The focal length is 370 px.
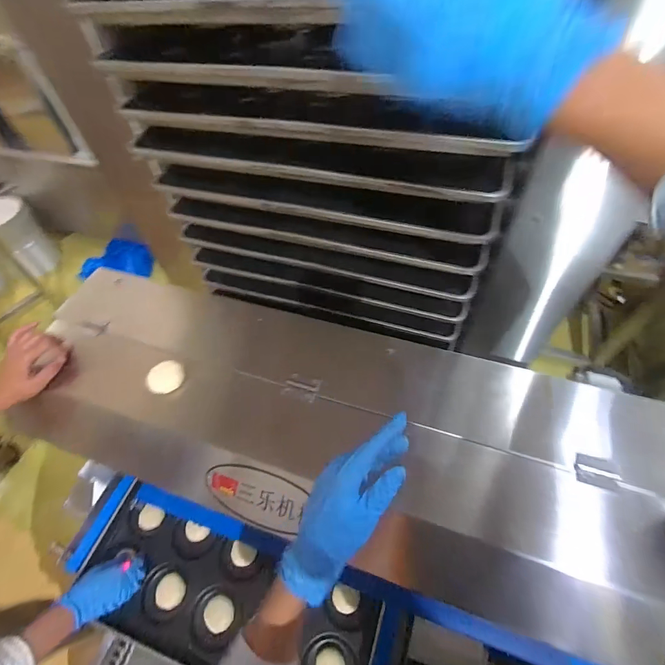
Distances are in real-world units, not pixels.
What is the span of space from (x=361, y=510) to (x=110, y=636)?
719 mm

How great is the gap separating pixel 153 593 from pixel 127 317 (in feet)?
1.929

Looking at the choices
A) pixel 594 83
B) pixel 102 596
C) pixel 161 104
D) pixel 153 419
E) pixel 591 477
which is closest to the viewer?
pixel 594 83

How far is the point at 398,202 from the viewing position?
0.742 metres

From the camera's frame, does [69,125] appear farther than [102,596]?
Yes

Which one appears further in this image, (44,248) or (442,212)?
(44,248)

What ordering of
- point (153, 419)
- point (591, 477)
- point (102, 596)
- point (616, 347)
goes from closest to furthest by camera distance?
point (591, 477) < point (102, 596) < point (153, 419) < point (616, 347)

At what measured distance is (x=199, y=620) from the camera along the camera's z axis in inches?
28.41

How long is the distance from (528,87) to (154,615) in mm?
994

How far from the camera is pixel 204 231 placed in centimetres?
79.2

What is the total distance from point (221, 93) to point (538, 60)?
23.03 inches

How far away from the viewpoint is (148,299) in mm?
930

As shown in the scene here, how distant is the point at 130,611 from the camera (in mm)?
746

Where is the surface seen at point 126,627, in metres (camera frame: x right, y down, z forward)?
(-0.407, 0.581, 0.737)

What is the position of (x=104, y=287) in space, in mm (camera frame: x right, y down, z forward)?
(-498, -98, 818)

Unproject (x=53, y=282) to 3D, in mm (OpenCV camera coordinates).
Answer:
(-1704, -306, 2285)

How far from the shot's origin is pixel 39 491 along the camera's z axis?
1.497 meters

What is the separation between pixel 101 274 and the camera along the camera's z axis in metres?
0.818

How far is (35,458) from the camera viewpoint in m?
1.667

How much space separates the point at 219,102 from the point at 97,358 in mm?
518

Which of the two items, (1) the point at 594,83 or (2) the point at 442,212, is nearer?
(1) the point at 594,83

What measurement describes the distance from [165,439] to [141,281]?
37.8cm

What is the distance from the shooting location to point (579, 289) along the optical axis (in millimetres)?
1741
